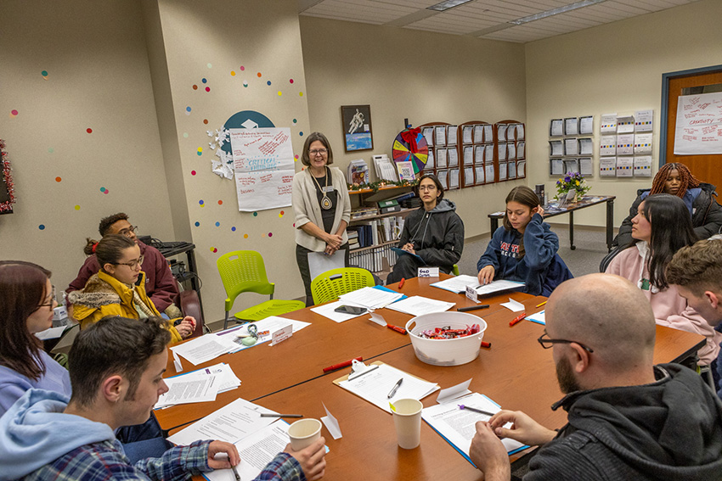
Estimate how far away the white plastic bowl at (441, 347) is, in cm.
165.6
